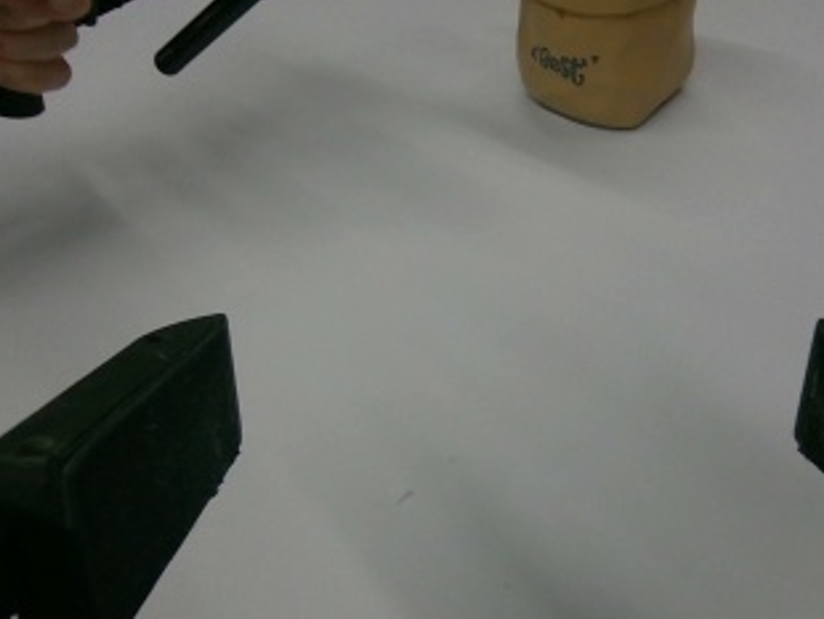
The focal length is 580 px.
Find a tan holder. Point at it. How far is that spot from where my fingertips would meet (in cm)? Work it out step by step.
Where the fingertips would meet: pixel (512, 344), depth ≈ 11.2 cm
Tan holder: pixel (607, 30), depth ≈ 23.7 cm
Forward = object depth − fingertip depth = 23.7 − 11.2 = 12.5 cm
Right of the fingertips ≈ 5.0 cm
Down from the fingertips ≈ -12.0 cm
Straight-line distance = √(forward² + right² + down²) = √(12.5² + 5.0² + (-12.0)²) = 18.0 cm
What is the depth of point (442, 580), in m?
0.164
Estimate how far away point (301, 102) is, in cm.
35.0
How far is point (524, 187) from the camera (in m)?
0.264
